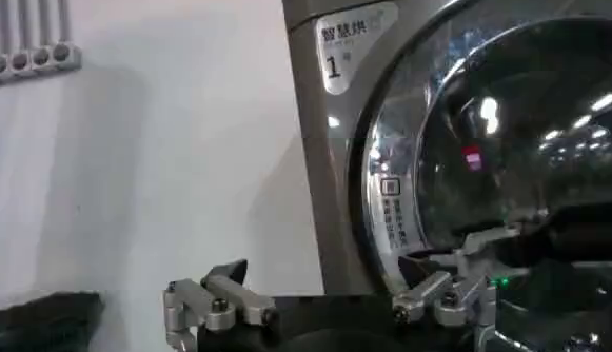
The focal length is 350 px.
Length of the straight line joining the surface at [125, 154] and the surface at [262, 124] in feet? Reply in plain English.

Measured point to point, the surface at [125, 154] and the surface at [262, 124] are 1.8 ft apart.

Length of the straight line joining the surface at [596, 16] and the surface at [331, 43] in feet? Reply in plain English.

Measured point to point, the surface at [596, 16] and the surface at [331, 43] are 1.1 ft apart.

Length of the straight line joining the surface at [133, 28] and the surface at [19, 133] in feet? Reply in plain English.

Measured point to point, the surface at [133, 28] and the surface at [19, 133] are 2.1 ft apart.

